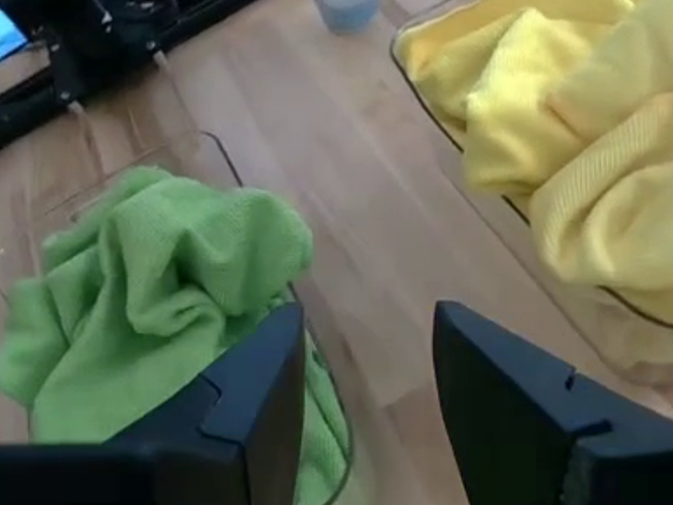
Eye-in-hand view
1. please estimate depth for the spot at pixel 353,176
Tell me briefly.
Estimated at 45.4 centimeters.
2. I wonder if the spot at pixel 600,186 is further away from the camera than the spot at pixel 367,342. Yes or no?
No.
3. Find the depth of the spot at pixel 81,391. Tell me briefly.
The depth is 30.1 centimeters.
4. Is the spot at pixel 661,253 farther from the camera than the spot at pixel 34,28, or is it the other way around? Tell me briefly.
It's the spot at pixel 34,28.
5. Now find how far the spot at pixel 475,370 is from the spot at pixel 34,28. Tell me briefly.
Just about 59.9 centimeters.
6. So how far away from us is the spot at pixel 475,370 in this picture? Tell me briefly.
Depth: 8.4 centimeters.
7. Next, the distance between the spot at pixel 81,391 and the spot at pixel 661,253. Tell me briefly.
The distance is about 28.5 centimeters.
